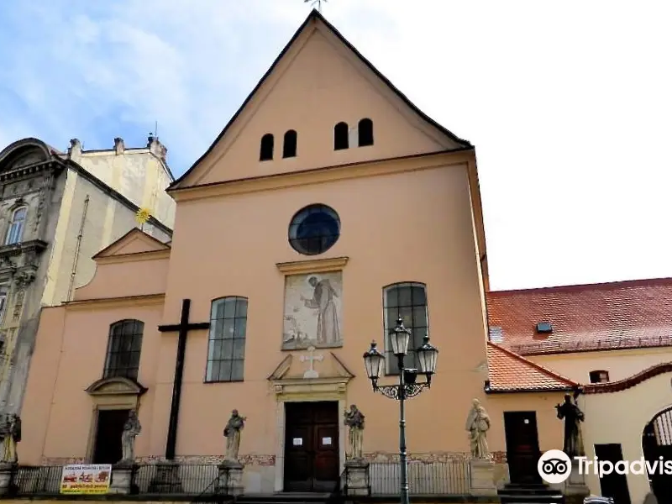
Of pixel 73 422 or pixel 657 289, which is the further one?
pixel 657 289

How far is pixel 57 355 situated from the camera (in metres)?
17.3

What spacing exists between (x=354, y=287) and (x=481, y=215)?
663 centimetres

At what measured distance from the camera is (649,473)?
44.2 feet

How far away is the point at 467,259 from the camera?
47.3ft

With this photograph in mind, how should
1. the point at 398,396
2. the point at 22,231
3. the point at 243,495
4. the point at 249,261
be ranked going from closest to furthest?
the point at 398,396, the point at 243,495, the point at 249,261, the point at 22,231

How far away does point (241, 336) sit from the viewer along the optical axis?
15.4 m

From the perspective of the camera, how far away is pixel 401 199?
15.7 meters

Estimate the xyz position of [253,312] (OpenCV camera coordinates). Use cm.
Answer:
(-227, 165, 1550)

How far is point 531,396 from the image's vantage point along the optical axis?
12870mm

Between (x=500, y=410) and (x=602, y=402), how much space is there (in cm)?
283

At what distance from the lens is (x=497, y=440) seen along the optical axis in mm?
12678

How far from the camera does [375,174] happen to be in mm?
16135

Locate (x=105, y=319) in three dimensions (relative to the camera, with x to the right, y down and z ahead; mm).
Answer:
(-7007, 2056, 17288)

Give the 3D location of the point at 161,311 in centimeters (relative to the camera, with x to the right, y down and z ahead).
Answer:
(-519, 176, 1690)

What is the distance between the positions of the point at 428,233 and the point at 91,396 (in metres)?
10.6

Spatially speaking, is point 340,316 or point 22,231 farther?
point 22,231

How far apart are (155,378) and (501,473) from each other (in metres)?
9.52

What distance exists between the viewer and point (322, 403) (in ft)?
46.9

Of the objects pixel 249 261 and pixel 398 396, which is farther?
pixel 249 261

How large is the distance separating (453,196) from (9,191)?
58.4 ft

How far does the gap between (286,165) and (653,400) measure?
460 inches

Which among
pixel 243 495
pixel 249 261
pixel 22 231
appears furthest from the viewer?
pixel 22 231
